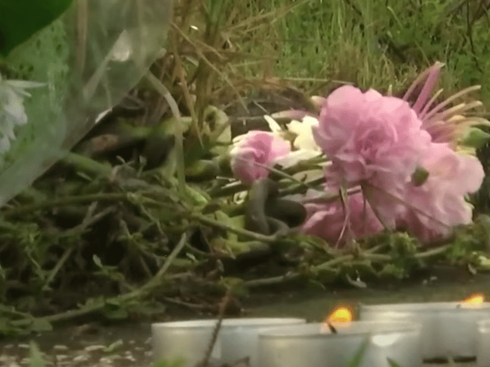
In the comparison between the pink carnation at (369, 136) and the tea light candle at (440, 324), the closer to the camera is the tea light candle.
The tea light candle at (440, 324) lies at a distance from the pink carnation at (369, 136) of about 174 millimeters.
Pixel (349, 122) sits 691 millimeters from the camera.
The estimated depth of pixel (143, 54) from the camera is 532 millimeters.
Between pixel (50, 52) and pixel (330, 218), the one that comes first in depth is pixel (50, 52).
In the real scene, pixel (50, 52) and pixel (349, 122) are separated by 213 millimeters, point to point.
